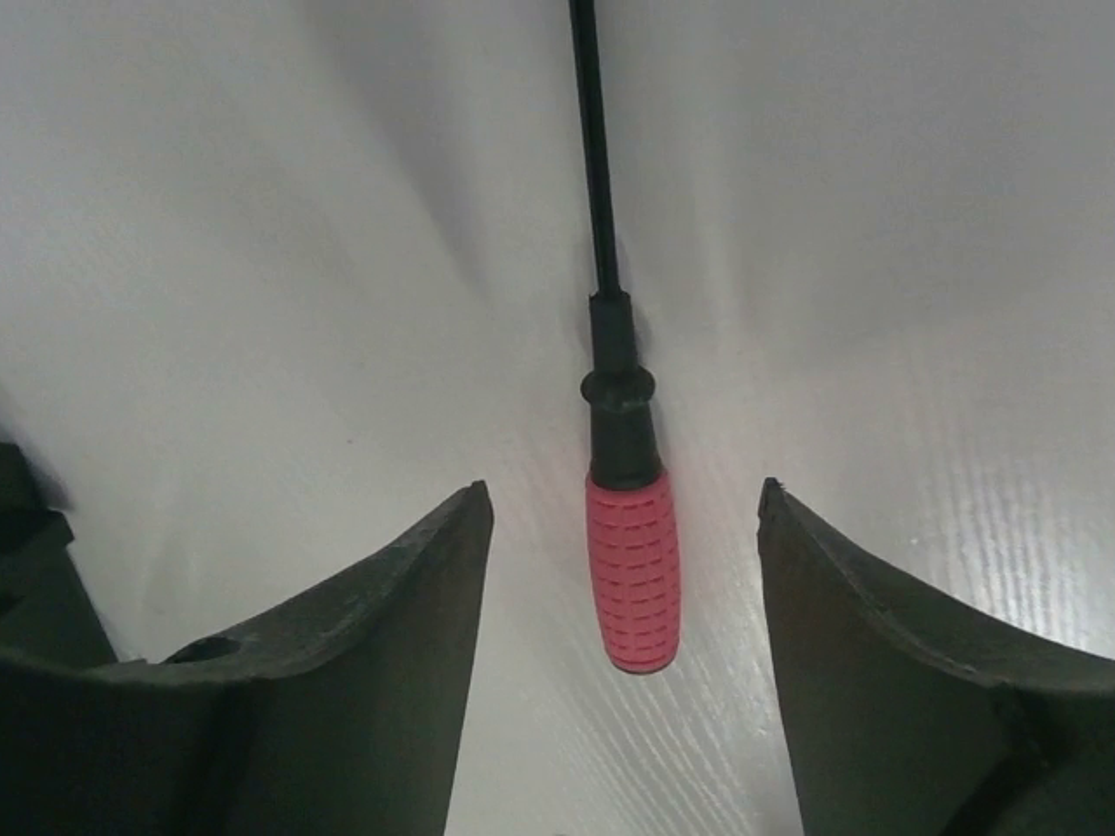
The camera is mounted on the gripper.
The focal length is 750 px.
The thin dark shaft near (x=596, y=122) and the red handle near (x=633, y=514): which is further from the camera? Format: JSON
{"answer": "red handle"}
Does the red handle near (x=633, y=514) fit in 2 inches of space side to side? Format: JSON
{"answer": true}
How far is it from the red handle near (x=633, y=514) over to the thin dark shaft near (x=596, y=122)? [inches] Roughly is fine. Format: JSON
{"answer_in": 3}
